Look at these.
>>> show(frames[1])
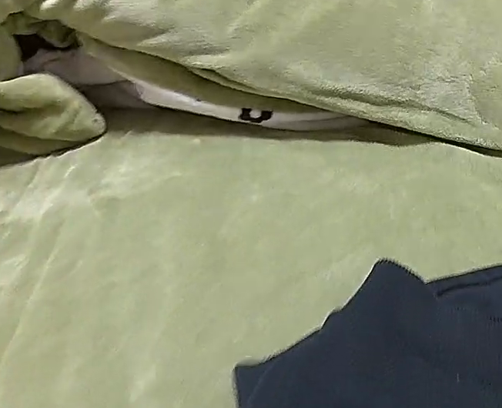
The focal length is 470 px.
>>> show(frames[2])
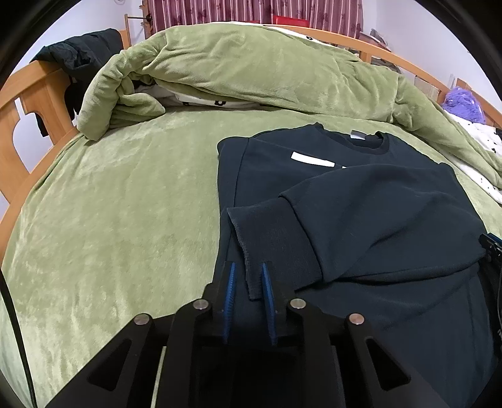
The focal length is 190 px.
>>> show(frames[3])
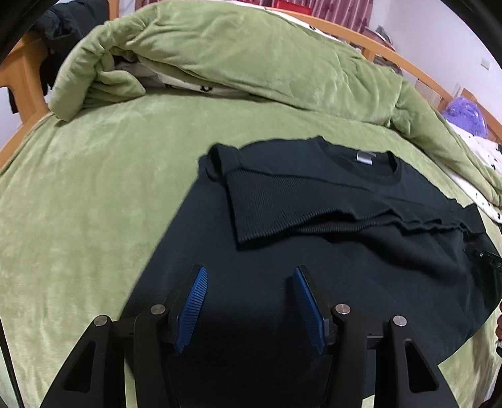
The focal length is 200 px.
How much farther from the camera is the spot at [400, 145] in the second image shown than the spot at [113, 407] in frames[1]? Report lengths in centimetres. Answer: 8.7 centimeters
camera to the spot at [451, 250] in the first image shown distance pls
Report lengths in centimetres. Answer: about 26.1 centimeters
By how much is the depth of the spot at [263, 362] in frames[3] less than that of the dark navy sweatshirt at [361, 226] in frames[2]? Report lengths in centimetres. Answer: 4.9 centimeters
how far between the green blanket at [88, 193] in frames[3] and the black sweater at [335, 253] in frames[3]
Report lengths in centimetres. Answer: about 28.6 centimeters
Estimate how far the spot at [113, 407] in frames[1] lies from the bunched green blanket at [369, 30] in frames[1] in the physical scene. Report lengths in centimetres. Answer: about 32.2 centimeters
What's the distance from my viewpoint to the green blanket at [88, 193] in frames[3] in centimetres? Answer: about 19.8 centimeters
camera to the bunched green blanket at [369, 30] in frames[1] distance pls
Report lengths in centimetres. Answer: about 36.1 centimeters
